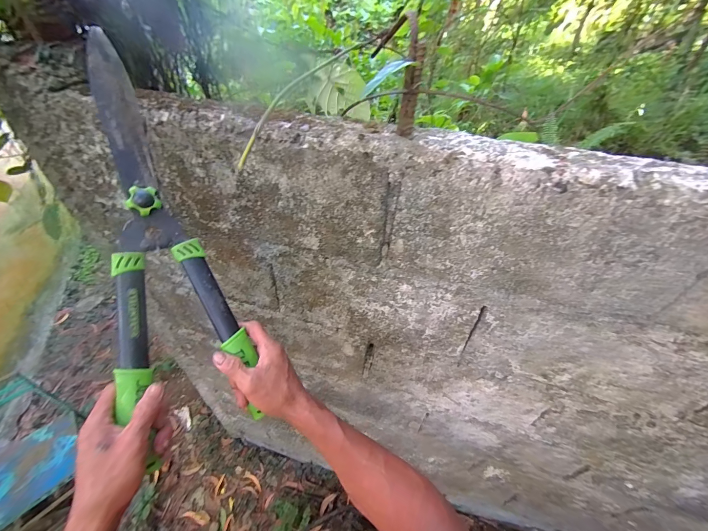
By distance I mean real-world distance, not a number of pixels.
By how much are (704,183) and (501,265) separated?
23.0 centimetres

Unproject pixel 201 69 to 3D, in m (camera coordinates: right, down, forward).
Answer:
(-0.449, -0.579, 0.879)

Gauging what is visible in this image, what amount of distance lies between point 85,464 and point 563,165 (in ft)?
2.01

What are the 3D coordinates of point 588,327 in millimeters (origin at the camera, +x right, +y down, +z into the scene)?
(385, 102, 491)

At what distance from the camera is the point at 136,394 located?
1.160 feet

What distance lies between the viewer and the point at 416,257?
0.49 m

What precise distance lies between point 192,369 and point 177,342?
0.678 ft

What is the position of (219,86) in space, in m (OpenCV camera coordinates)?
(-0.420, -0.560, 0.932)

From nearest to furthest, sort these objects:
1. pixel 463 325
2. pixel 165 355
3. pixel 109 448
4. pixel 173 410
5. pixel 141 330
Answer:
pixel 109 448 → pixel 141 330 → pixel 463 325 → pixel 173 410 → pixel 165 355

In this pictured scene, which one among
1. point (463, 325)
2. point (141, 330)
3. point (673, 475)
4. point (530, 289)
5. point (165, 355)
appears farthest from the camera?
point (165, 355)

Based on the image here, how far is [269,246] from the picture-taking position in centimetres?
56.7

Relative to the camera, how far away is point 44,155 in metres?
0.56

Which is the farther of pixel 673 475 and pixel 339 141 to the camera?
pixel 673 475

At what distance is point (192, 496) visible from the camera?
140.1 cm

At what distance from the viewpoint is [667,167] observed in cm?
36.2

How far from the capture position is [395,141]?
1.280 ft

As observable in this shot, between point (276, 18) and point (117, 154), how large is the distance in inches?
80.41

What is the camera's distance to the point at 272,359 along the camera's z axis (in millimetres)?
406

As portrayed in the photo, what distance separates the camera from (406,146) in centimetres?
38.7

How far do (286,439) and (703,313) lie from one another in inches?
56.28

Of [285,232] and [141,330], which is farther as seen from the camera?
[285,232]

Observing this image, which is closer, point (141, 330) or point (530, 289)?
point (141, 330)

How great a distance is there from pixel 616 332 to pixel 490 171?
0.35 m
